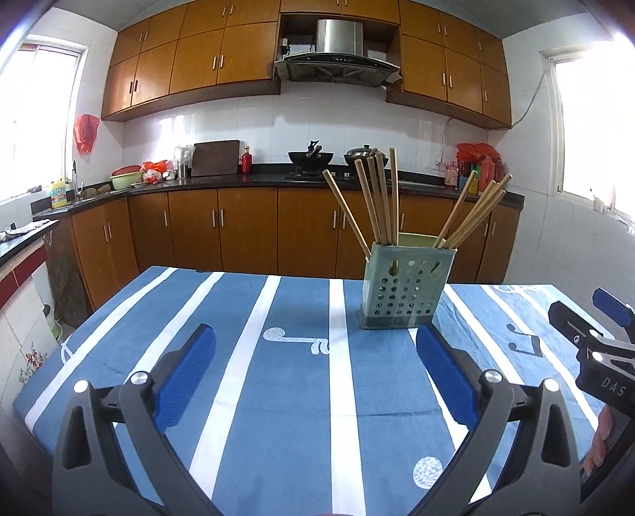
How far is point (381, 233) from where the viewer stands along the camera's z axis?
12.17 inches

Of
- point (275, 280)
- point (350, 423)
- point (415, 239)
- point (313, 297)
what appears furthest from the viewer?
point (275, 280)

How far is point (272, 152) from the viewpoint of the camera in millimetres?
1846

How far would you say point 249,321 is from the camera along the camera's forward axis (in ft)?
1.25

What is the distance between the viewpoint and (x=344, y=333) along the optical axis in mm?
368

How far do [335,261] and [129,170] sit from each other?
76.23 inches

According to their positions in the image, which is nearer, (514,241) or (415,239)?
(415,239)

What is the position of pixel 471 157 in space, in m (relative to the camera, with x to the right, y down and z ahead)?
(1.351, -0.891, 1.687)

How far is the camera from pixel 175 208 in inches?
55.78

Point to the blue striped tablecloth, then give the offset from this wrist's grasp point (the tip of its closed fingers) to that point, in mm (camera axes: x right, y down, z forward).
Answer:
[278, 377], offset (-48, 112, 145)

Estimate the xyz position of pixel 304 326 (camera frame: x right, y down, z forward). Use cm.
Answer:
(-2.0, 10.7, 37.9)

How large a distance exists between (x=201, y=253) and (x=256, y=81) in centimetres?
126.7

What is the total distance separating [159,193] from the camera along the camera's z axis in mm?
1367

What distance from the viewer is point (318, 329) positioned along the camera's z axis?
0.37m

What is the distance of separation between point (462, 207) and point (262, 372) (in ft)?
5.59

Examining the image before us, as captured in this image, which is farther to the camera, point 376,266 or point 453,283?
point 453,283

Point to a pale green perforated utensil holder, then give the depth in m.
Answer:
(406, 288), 0.352 m

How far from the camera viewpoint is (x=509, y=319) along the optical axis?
387mm

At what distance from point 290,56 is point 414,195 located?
125.0 centimetres
